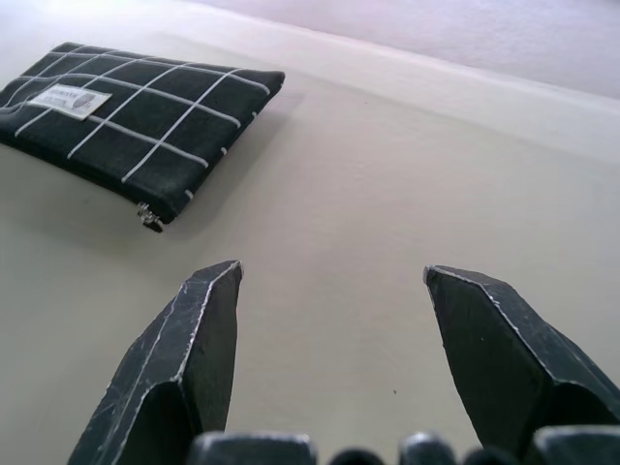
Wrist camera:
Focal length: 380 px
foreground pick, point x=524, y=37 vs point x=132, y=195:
point x=132, y=195
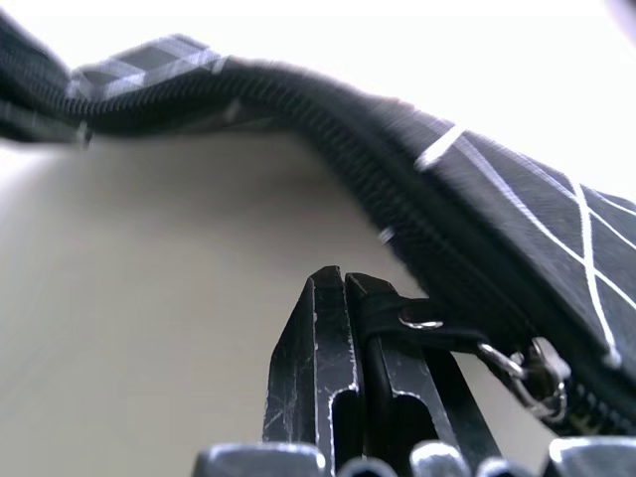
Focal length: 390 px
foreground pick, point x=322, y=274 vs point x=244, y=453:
point x=244, y=453
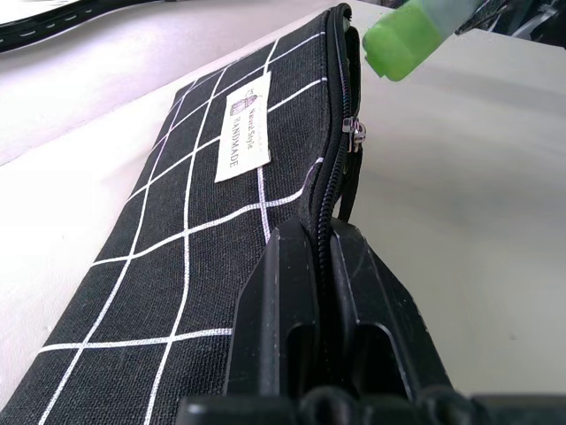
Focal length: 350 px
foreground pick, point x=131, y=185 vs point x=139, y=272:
point x=139, y=272
